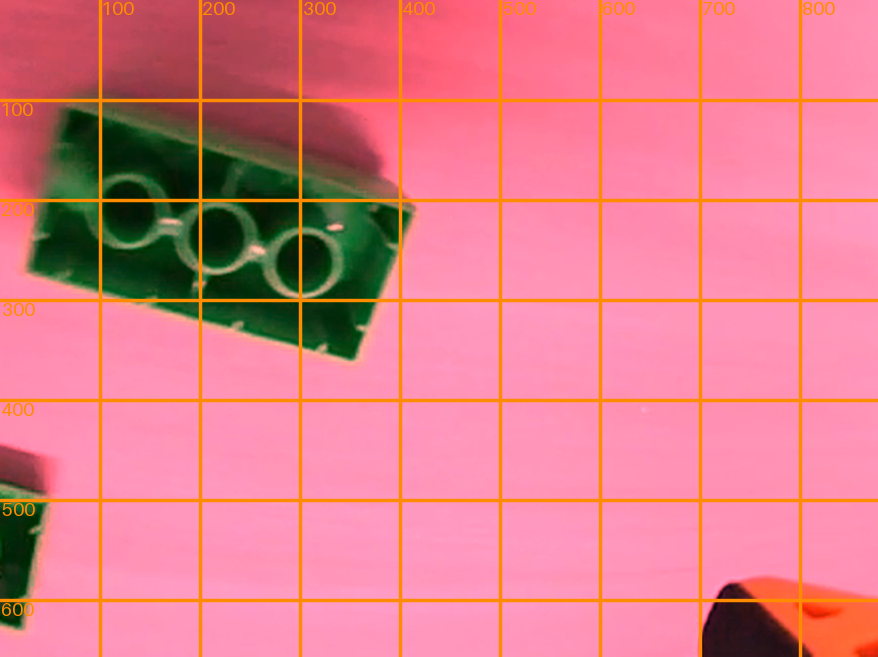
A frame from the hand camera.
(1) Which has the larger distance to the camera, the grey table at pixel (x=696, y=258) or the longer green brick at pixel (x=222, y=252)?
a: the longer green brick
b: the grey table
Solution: b
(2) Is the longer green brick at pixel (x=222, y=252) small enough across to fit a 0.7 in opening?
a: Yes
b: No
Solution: b
